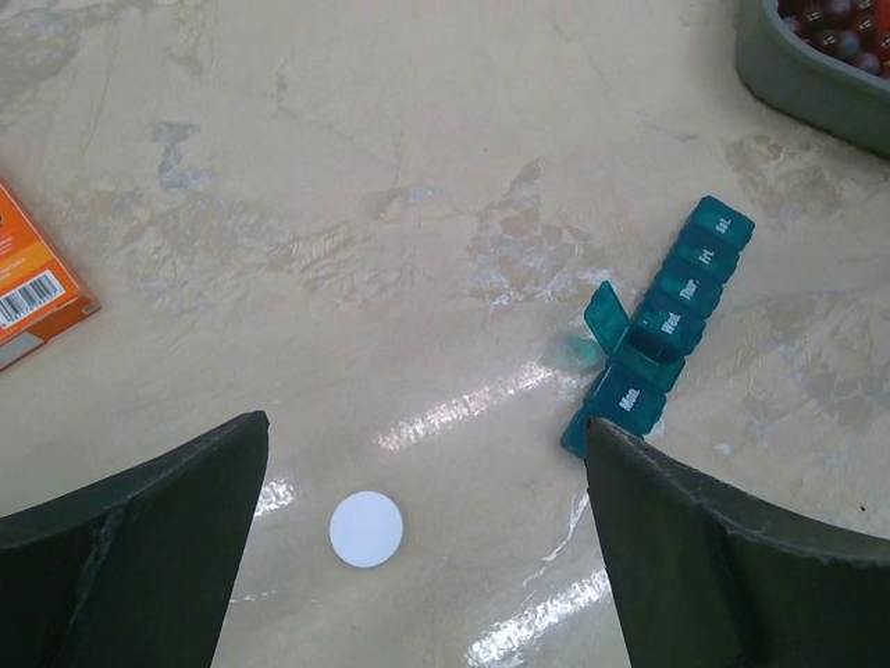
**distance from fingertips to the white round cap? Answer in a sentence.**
Measured from the fingertips, the white round cap is 16.6 centimetres away.

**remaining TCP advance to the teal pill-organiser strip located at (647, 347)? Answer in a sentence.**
The fingertips would draw even with the teal pill-organiser strip located at (647, 347) after a forward move of 13.2 centimetres.

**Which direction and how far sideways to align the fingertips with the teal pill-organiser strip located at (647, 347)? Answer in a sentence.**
Relative to the jaws, the side-to-side position of the teal pill-organiser strip located at (647, 347) is 12.6 centimetres to the right.

